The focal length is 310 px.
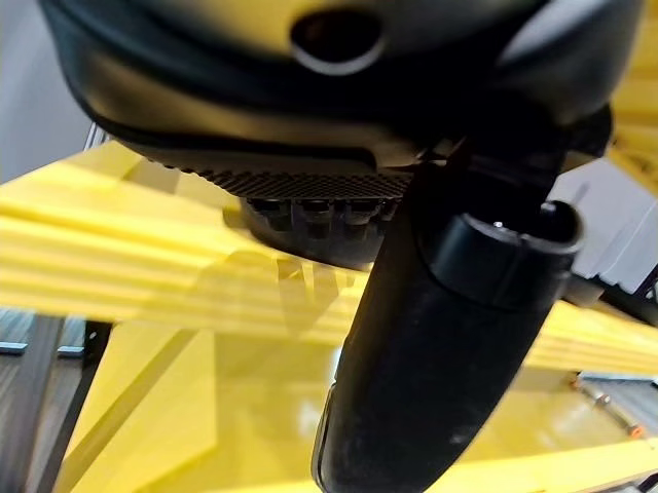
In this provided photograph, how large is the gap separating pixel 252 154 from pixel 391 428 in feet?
0.241

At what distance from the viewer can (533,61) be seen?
0.149ft

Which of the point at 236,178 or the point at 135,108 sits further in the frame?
the point at 236,178

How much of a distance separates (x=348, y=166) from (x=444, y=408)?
60 mm

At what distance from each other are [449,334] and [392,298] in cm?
1.4

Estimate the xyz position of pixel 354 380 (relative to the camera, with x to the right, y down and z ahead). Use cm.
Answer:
(0.3, 3.1, 8.2)

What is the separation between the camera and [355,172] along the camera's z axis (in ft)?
0.226

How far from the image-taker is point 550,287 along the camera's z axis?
0.061m

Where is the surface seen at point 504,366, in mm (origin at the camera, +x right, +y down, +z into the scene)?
(35, 23, 68)

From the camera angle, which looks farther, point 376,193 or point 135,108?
point 376,193

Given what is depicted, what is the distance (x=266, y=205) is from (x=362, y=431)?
0.081 meters

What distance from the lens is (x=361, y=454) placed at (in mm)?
87

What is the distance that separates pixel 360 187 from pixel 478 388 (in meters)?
0.055

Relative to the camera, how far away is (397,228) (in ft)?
0.238

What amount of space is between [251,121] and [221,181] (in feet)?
0.106

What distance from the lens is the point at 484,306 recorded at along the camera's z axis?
61mm

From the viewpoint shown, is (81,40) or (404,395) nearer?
(81,40)

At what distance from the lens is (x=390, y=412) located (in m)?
0.078

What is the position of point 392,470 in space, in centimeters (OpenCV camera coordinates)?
(1.4, 5.9, 8.7)

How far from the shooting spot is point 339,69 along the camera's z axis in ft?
0.156

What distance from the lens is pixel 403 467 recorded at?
3.38 inches
